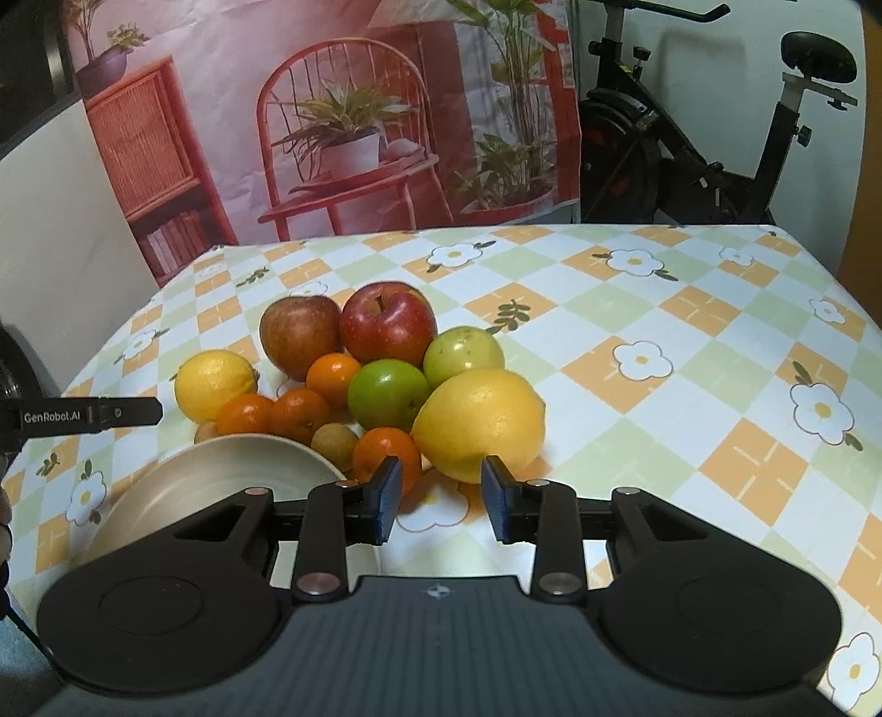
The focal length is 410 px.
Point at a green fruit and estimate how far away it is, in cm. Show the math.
Location: (461, 349)
Endpoints: (423, 364), (497, 341)
Apparent span = sqrt((497 - 423)**2 + (364 - 341)**2) = 77 px
Actual span ~ 4.5 cm
Distance from the camera = focal length * actual span / apparent span = 410 * 4.5 / 77 = 24.0 cm
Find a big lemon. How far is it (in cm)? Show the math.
Location: (482, 412)
Endpoints: (439, 470), (527, 381)
Apparent span = sqrt((527 - 439)**2 + (470 - 381)**2) = 125 px
Actual span ~ 5.9 cm
Distance from the camera = focal length * actual span / apparent span = 410 * 5.9 / 125 = 19.4 cm
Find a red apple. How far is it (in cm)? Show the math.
Location: (387, 320)
Endpoints: (341, 319), (436, 327)
Apparent span = sqrt((436 - 341)**2 + (327 - 319)**2) = 95 px
Actual span ~ 6.3 cm
Distance from the camera = focal length * actual span / apparent span = 410 * 6.3 / 95 = 27.2 cm
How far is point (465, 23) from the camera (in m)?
0.767
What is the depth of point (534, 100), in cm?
97.2
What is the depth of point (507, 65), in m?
0.882
